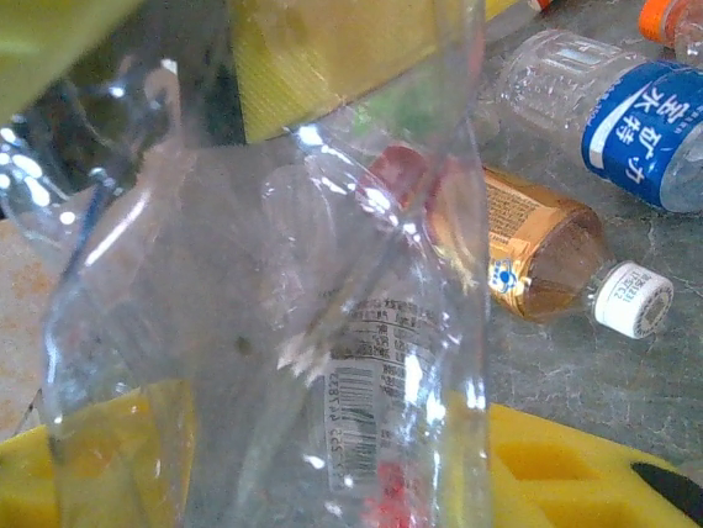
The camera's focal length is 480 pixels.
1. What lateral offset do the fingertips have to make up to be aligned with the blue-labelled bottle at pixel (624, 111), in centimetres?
Approximately 14.5 cm to the right.
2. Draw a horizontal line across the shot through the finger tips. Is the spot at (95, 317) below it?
No.
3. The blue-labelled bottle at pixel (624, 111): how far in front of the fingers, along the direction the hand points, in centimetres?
15.6 cm in the pointing direction.
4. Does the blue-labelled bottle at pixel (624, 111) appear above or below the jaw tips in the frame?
In the frame, the blue-labelled bottle at pixel (624, 111) is above the jaw tips.
